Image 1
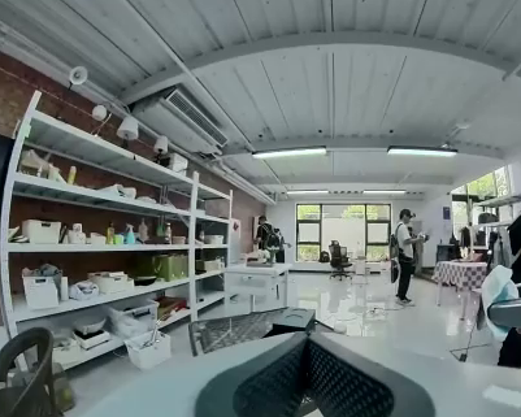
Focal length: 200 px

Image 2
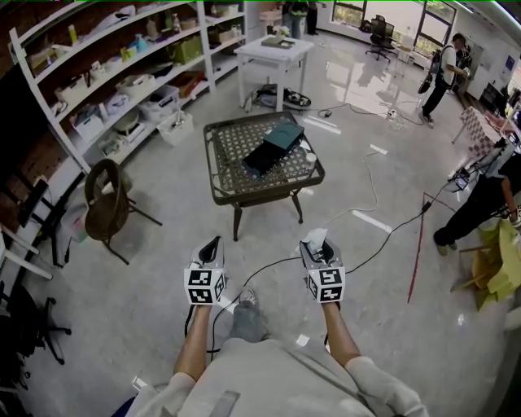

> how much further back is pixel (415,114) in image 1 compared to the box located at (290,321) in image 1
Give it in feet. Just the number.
4.3
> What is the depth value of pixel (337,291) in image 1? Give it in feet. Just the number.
11.9
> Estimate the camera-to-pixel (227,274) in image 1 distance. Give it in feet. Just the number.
6.8
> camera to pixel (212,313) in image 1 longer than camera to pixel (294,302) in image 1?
no
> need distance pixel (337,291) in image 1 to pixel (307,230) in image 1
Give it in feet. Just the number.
6.7
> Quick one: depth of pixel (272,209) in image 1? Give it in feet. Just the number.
19.0
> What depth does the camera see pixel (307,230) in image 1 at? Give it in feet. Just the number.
17.5
